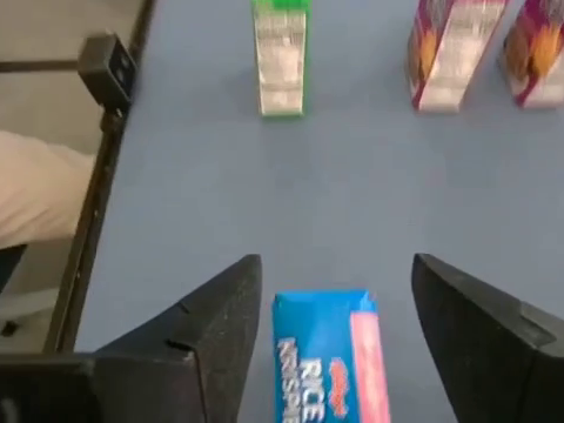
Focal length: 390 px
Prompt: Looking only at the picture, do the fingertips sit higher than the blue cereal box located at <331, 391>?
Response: yes

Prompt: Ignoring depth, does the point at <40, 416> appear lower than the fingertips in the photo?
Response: yes

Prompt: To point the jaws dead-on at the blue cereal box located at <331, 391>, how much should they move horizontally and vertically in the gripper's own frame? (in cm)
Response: 0.3 cm to the left, then 4.2 cm down

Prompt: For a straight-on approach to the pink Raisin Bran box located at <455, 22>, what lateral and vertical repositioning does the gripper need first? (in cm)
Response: 9.6 cm to the right, then 8.9 cm up

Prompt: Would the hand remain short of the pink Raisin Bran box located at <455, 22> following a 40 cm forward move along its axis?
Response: no

